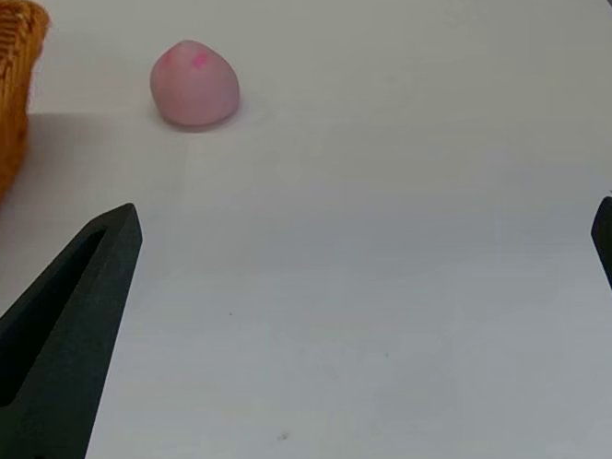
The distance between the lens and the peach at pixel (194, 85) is forty-two centimetres.
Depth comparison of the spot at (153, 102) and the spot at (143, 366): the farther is the spot at (153, 102).
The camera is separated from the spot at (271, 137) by forty-three centimetres.
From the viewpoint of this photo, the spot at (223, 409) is twenty-eight centimetres away.
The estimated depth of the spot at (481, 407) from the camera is twenty-seven centimetres.
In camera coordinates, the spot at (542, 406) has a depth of twenty-eight centimetres.
